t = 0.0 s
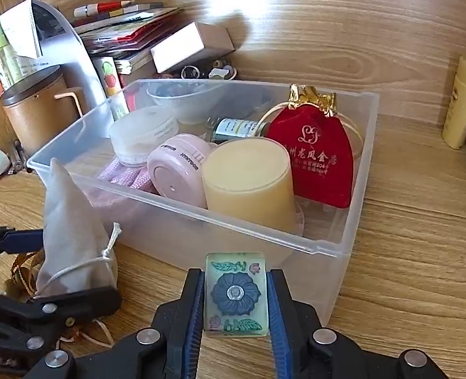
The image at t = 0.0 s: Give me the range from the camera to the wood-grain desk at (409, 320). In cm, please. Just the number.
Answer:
15.3
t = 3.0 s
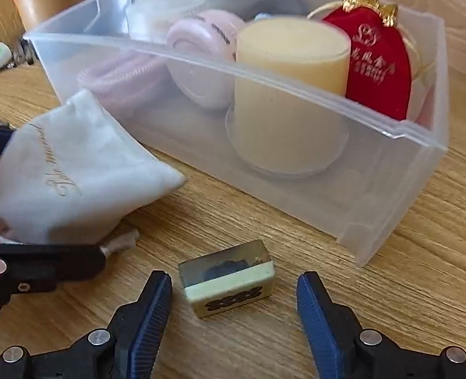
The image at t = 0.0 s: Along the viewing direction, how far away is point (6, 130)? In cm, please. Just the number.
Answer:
40.2
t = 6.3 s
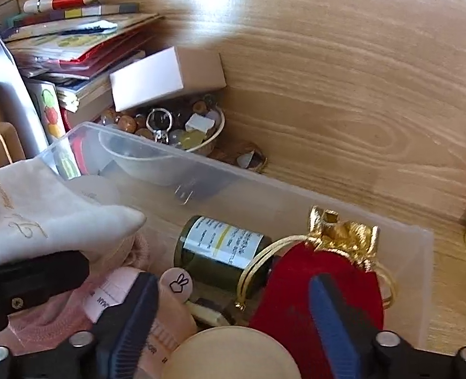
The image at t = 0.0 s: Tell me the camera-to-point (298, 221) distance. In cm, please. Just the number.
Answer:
19.9
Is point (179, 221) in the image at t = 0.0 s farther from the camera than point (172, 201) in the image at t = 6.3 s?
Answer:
no
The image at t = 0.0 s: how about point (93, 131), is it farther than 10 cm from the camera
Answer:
yes
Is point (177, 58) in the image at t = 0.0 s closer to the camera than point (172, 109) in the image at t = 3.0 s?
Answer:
no
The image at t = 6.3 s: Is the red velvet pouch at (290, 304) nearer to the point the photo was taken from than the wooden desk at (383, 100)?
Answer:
yes
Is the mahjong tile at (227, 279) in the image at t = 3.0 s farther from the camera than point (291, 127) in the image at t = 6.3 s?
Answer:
no
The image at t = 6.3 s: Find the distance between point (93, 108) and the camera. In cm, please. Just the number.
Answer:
22.9
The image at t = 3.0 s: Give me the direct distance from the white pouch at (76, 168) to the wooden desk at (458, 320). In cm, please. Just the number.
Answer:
19.2
